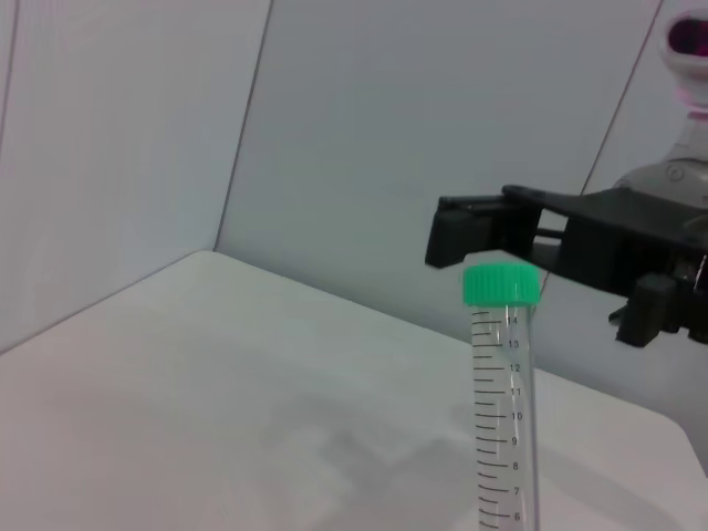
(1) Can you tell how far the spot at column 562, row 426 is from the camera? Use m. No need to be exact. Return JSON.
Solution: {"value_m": 0.64}
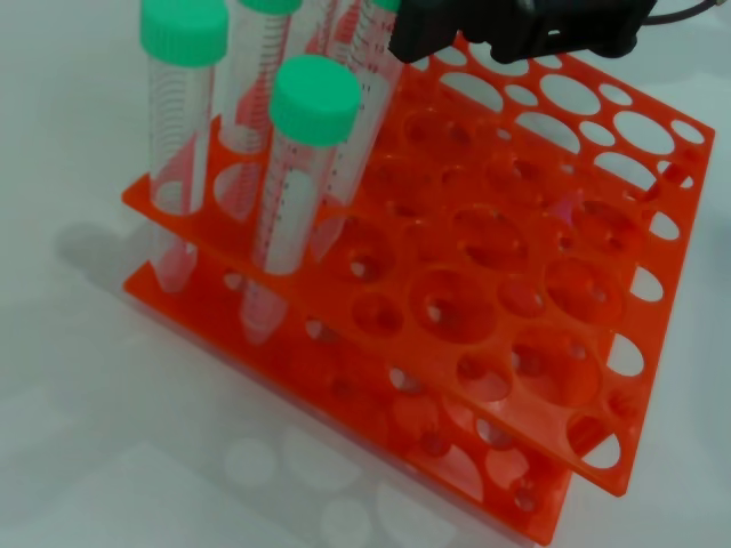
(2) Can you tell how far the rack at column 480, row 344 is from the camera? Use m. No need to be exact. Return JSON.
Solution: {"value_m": 0.19}
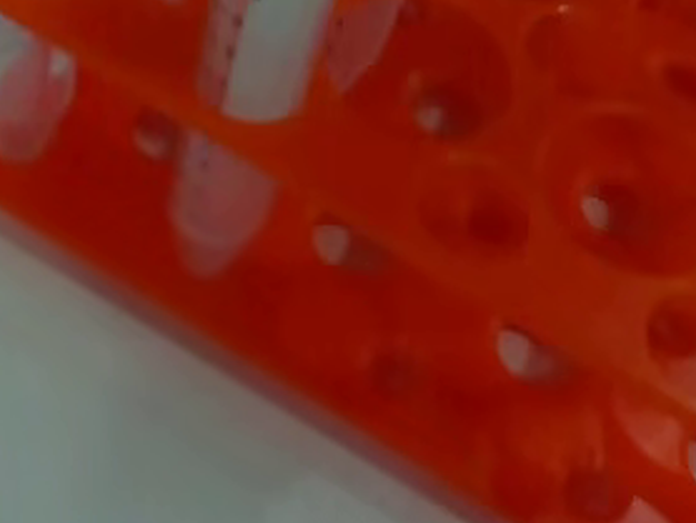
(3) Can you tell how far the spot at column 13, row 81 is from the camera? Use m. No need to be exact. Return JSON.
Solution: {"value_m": 0.21}
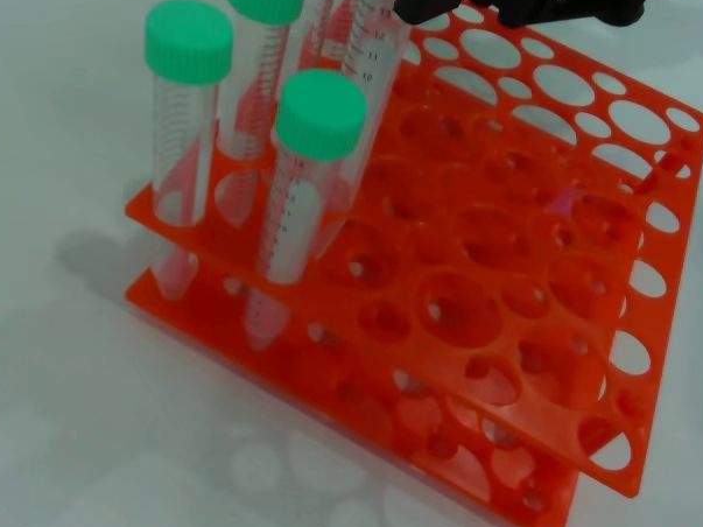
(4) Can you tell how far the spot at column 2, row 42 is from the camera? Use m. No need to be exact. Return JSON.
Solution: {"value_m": 0.30}
